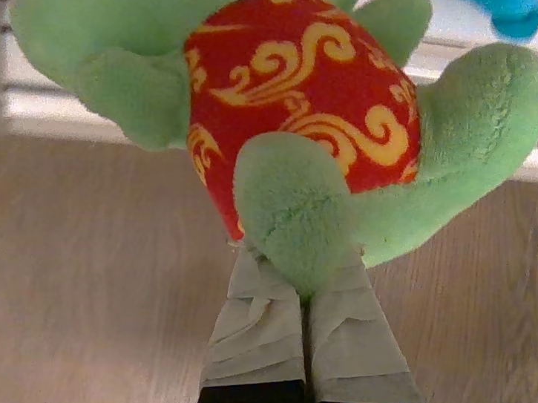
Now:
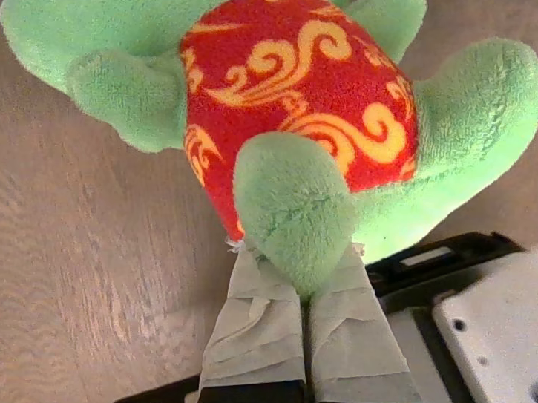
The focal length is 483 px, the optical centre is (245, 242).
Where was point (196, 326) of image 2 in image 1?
out of view
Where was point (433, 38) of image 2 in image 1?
out of view
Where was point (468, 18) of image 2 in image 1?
out of view
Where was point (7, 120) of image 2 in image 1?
[29, 348]
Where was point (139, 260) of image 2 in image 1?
out of view
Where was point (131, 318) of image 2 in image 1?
out of view
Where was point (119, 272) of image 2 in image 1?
out of view
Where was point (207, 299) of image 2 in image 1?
out of view
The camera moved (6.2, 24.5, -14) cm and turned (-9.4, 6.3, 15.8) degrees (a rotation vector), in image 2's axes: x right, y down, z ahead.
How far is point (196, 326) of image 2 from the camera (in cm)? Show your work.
Match in image 1: out of view, so can't triangulate
Depth by eye ≈ 75.8 cm
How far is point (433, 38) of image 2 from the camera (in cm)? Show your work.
Match in image 1: out of view, so can't triangulate
Depth by eye ≈ 74.1 cm
